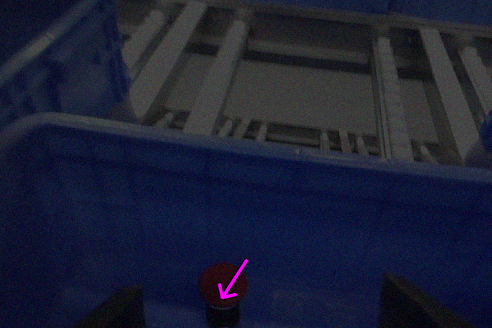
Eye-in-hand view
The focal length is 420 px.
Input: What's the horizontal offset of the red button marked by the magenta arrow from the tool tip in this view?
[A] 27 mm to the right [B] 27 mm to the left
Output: B
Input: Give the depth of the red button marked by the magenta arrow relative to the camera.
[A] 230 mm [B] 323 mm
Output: B
